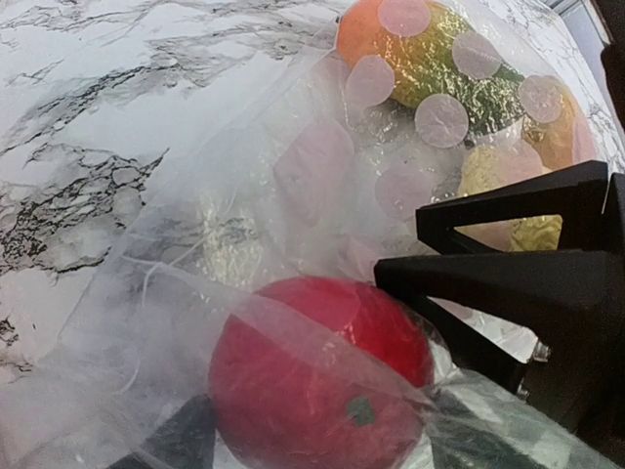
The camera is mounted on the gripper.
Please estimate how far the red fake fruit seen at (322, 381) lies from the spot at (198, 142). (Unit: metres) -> 0.116 m
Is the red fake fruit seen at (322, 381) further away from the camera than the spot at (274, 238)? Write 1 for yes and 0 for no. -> 0
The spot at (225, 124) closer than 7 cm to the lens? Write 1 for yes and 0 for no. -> 0
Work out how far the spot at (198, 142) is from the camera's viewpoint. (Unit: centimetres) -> 14.1 cm
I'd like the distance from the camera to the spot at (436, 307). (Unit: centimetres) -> 10.7 cm
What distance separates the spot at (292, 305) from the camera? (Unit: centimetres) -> 10.4 cm
